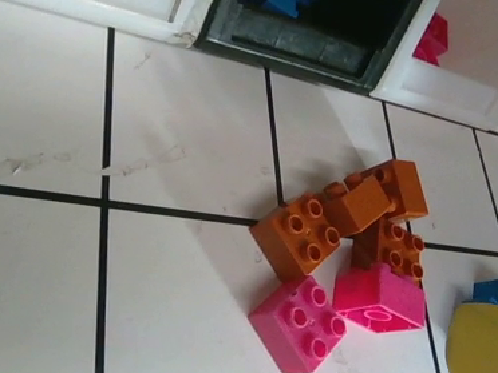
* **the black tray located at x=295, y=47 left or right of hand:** right
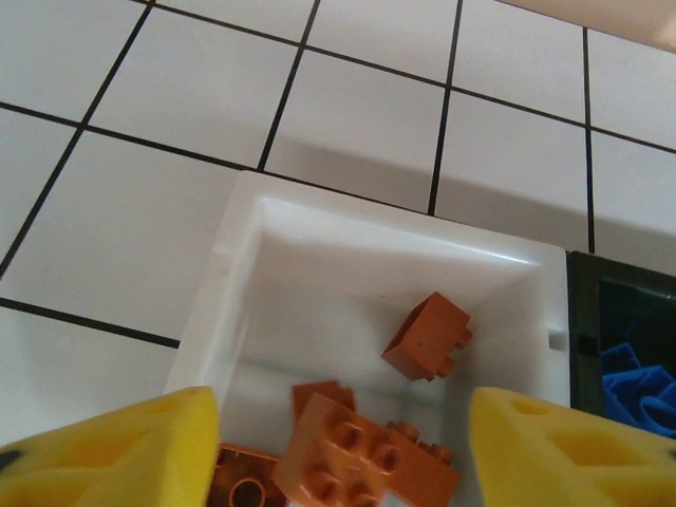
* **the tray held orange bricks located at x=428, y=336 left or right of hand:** right
